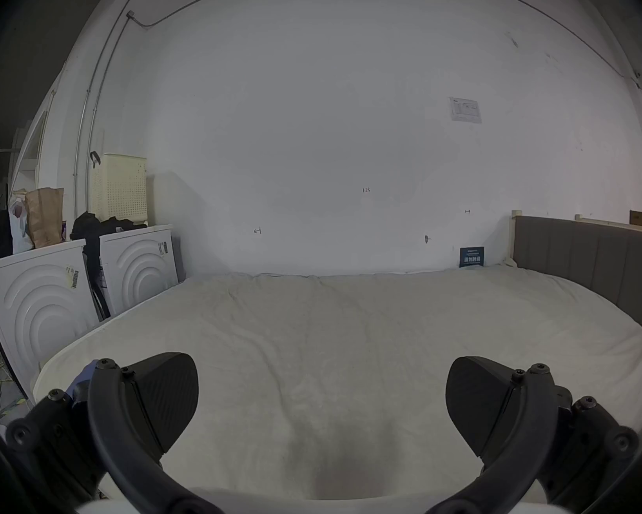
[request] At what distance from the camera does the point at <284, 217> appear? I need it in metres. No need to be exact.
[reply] 1.25 m
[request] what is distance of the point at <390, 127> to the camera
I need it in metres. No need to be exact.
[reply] 1.06 m
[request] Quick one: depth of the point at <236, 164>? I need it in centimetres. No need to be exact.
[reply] 122 cm
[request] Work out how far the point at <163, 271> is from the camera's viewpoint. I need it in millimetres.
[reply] 1159 mm
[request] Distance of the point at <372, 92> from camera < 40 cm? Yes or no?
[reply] no
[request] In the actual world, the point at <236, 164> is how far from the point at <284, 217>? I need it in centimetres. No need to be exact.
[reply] 46 cm
